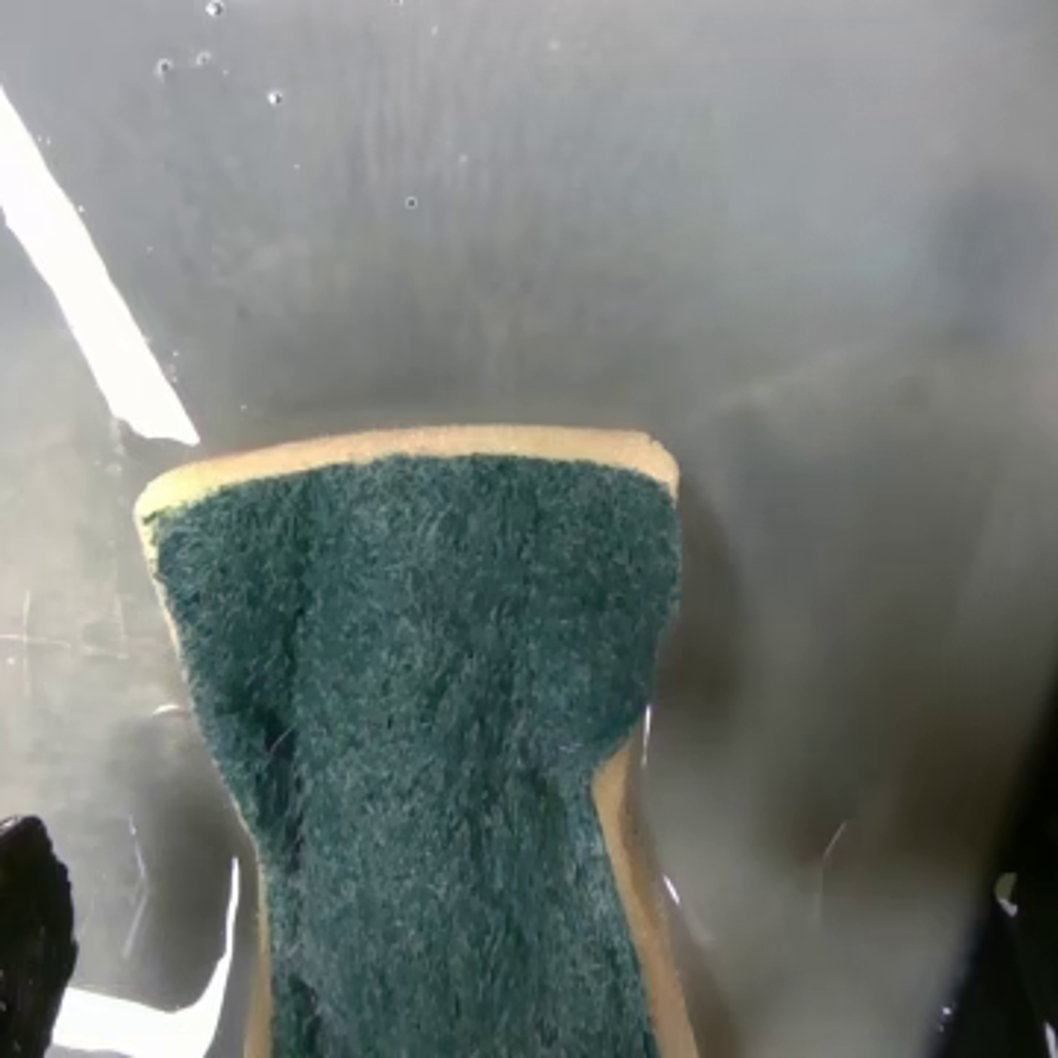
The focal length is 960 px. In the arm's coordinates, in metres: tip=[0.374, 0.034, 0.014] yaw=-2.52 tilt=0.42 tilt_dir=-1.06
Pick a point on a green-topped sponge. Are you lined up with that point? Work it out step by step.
Green-topped sponge: pixel (409, 739)
Where the gripper would land: (532, 868)
Offset right in the picture ≈ -0.012 m
Offset up in the picture ≈ 0.014 m
Picture right, in the arm's axes = (cos(yaw), sin(yaw)) = (cos(-2.52), sin(-2.52)) = (-0.813, -0.582)
Picture up, in the arm's axes = (-sin(yaw), cos(yaw)) = (0.582, -0.813)
Move = offset right × picture right + offset up × picture up = -0.012 × (-0.813, -0.582) + 0.014 × (0.582, -0.813) = (0.018, -0.004) m
Target = tip + move = (0.374, 0.034) + (0.018, -0.004) = (0.392, 0.030) m
Distance to move = √(0.018² + (-0.004)²) = 0.018 m
Lined up (within 0.02 m)? 0.018 < 0.02, so yes
